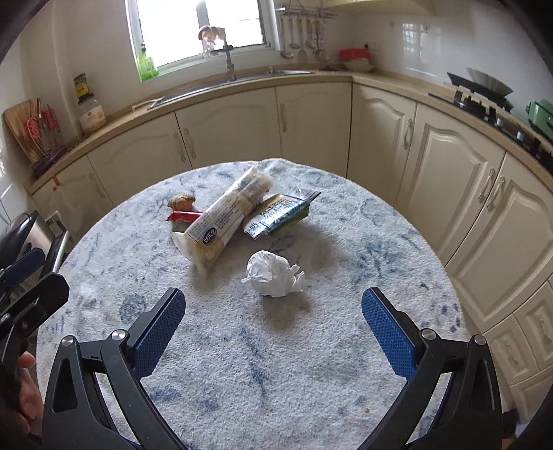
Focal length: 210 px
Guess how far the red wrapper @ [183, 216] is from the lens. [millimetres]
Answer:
~236 mm
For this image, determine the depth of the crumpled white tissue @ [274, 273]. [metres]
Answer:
~0.159 m
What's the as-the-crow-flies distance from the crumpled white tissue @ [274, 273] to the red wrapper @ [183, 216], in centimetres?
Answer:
~14.0 cm
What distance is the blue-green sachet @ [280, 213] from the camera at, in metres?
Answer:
~0.199 m
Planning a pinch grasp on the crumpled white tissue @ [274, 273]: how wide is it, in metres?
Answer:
~0.033 m
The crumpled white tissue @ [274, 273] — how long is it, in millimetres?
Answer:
~49 mm
